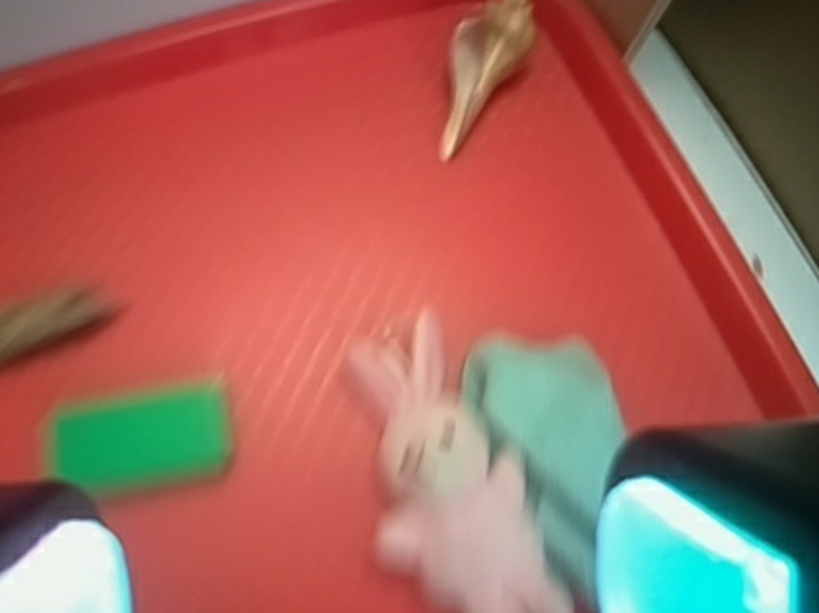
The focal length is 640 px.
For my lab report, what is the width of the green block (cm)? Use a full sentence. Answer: The true width of the green block is 3.6 centimeters.
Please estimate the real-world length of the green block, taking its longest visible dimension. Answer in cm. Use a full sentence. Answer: Taking its longest dimension, the green block measures about 6.9 centimeters.
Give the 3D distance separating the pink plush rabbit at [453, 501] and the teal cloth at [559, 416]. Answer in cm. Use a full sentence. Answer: The pink plush rabbit and the teal cloth are 4.9 centimeters apart.
